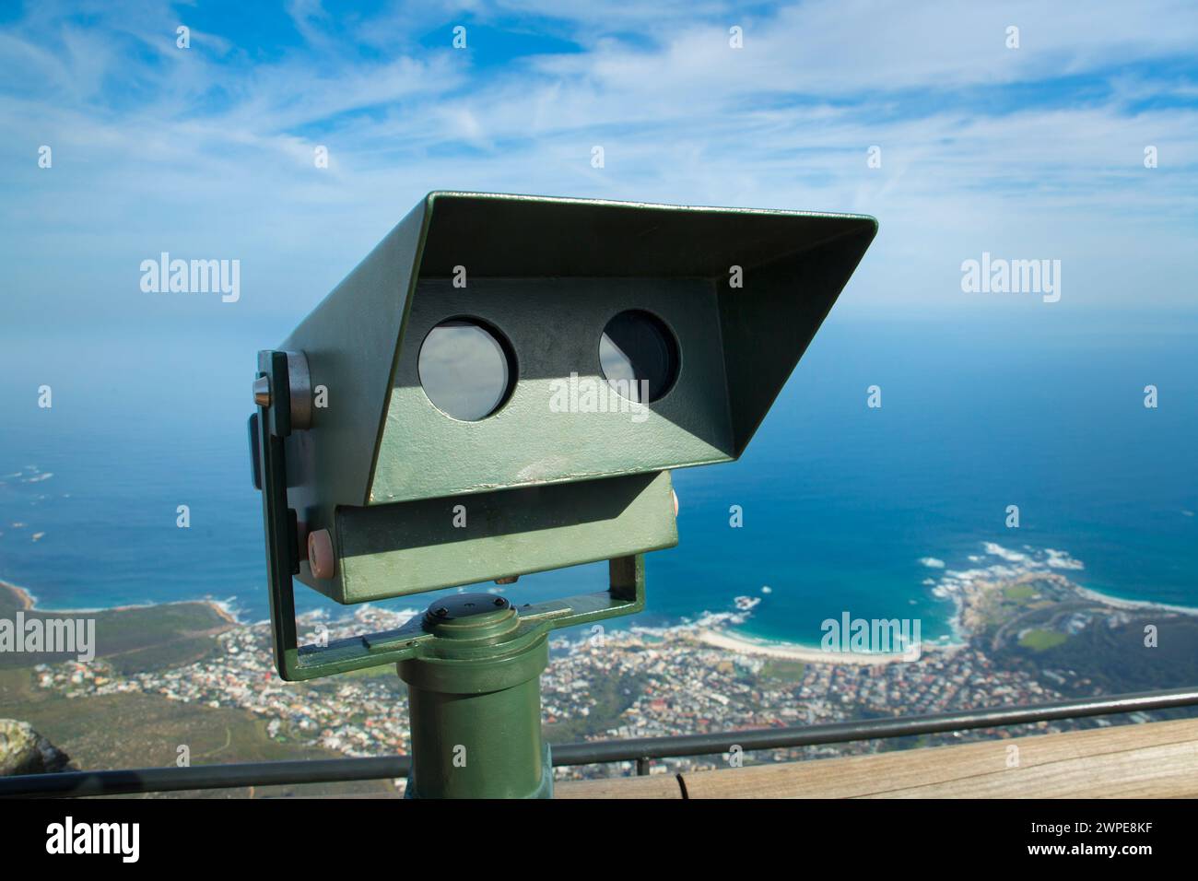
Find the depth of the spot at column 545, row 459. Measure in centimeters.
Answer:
The camera is 69.5 cm from the spot at column 545, row 459.
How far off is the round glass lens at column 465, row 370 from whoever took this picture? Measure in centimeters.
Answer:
I'd say 67.7 cm.
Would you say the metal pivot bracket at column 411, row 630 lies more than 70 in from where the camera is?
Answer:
no
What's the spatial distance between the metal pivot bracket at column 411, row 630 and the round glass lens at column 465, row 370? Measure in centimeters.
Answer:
About 17.8 cm.
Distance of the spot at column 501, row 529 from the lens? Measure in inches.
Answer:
The spot at column 501, row 529 sits about 27.8 in away.
